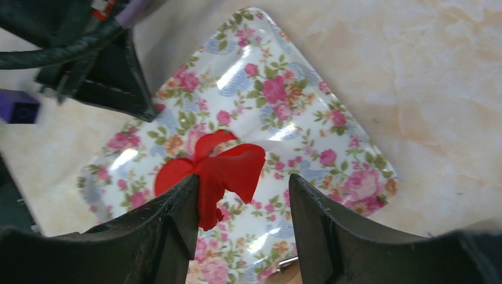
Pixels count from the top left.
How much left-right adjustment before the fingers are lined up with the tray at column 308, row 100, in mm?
right 55mm
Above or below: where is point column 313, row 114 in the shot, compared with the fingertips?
above
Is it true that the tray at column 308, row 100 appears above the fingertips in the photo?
yes
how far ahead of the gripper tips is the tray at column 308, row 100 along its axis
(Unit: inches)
3.9in
